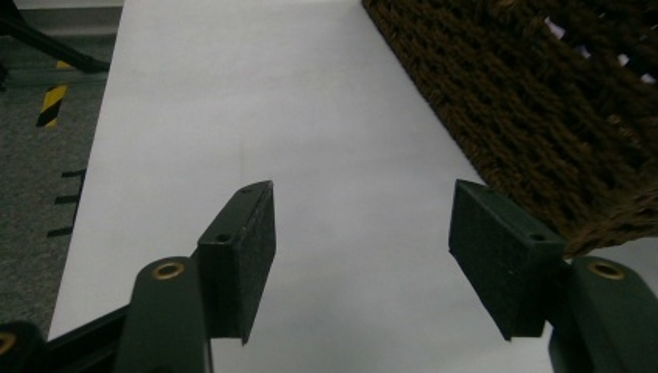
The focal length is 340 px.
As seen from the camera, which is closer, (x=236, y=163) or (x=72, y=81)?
(x=236, y=163)

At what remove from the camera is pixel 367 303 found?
0.155 meters

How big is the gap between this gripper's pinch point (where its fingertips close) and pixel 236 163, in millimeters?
105

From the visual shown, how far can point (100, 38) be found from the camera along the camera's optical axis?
1.295 meters

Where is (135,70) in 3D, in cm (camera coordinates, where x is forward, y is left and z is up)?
(23.5, 13.6, 8.1)

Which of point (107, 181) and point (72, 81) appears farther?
point (72, 81)

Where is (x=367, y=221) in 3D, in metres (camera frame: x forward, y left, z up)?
(0.180, -0.020, -0.018)

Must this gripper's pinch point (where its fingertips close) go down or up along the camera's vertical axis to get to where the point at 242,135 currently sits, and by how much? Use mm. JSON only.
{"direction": "up", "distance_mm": 39}

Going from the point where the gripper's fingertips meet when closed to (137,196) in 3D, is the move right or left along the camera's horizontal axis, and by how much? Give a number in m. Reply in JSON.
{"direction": "left", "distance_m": 0.112}

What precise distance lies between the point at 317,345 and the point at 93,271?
0.357 ft

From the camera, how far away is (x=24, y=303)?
0.753 metres

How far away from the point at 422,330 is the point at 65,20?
5.551ft

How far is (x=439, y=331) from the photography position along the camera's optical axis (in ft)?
0.492

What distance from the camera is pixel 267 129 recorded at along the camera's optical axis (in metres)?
0.212

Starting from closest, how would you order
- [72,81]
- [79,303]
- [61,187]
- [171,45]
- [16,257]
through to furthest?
[79,303] < [171,45] < [16,257] < [61,187] < [72,81]

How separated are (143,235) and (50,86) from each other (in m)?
1.374

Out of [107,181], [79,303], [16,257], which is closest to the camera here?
[79,303]

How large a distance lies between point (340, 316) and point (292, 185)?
75 millimetres

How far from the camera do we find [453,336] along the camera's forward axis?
14.9cm

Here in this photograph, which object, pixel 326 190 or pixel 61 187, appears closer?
pixel 326 190

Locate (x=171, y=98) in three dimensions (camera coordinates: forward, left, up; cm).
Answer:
(22.1, 10.4, 5.8)

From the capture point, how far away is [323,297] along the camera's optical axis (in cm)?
15.5

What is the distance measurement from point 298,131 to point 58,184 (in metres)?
1.036

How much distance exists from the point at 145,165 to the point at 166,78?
3.00 inches

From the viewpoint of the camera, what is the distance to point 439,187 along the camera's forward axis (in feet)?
0.644

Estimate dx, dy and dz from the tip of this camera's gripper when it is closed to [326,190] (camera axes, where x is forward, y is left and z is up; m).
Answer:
(0.075, 0.011, 0.005)

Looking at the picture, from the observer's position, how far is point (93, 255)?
16.0 cm
